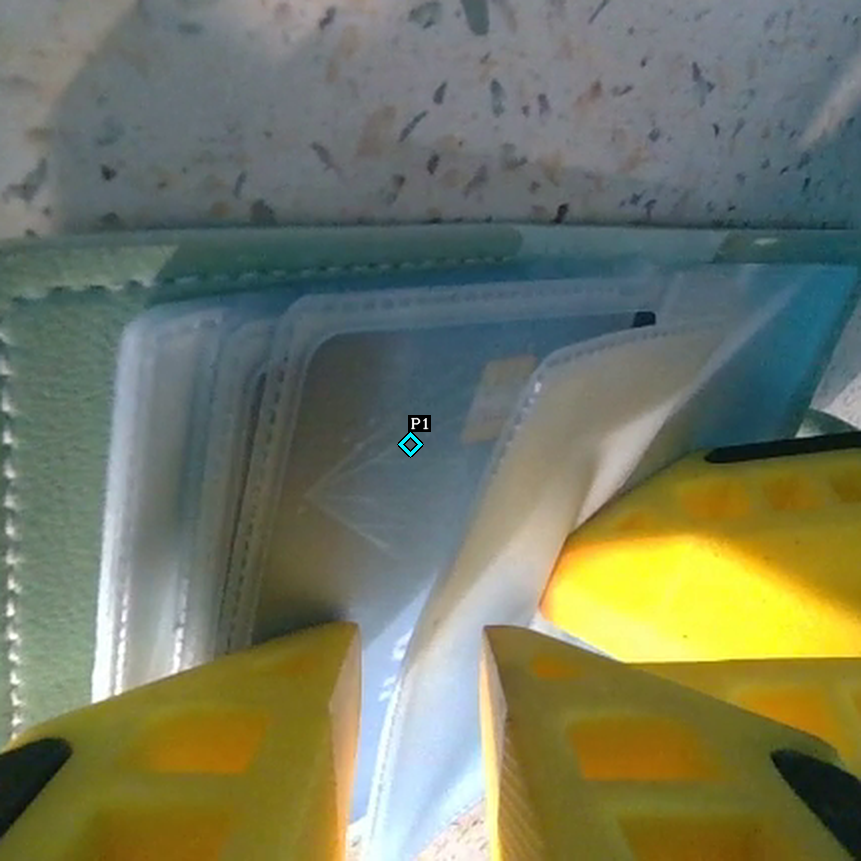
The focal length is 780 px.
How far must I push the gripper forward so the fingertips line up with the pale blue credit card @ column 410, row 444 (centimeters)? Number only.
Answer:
1.0
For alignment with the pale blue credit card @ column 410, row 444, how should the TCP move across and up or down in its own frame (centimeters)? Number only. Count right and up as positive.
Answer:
(-0.1, 2.5)
